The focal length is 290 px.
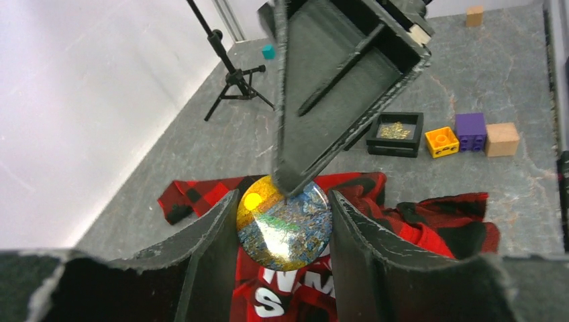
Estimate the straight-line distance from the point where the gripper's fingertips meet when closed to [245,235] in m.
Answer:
0.032

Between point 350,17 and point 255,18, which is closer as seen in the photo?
point 350,17

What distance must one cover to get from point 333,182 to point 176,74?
0.578 metres

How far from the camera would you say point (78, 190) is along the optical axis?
22.08 inches

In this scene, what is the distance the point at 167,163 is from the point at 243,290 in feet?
1.203

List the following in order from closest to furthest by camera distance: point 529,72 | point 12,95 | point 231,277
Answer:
point 231,277 → point 529,72 → point 12,95

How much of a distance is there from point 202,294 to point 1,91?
59.3cm

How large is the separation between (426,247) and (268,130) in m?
0.393

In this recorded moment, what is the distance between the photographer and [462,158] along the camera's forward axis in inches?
14.92

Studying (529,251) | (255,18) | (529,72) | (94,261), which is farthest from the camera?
(255,18)

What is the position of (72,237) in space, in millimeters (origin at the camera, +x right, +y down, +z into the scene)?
(-416, 146, 552)

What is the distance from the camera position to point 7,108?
1.521 feet

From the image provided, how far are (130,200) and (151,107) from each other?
229 millimetres

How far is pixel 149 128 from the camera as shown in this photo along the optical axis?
675 millimetres

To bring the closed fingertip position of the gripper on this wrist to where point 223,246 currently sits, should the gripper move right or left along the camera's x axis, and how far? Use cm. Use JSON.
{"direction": "left", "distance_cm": 2.1}

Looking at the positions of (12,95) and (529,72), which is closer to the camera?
(529,72)

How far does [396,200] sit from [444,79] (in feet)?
0.792

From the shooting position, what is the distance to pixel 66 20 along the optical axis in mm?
517

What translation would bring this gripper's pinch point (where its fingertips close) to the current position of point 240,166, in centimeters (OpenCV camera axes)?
(-8.4, -1.0, 36.6)

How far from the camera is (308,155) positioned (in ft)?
0.410

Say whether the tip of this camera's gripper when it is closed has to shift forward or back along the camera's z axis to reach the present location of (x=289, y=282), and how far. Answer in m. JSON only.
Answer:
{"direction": "forward", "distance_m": 0.088}

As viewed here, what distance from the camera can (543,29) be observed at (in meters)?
0.469

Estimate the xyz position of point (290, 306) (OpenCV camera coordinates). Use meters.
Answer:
(0.001, 0.134, 0.267)

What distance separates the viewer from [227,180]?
1.610 ft

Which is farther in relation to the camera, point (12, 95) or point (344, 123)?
point (12, 95)

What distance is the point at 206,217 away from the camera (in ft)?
0.347

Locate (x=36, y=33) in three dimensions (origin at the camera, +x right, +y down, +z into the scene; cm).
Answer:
(-42.5, -21.6, 48.4)
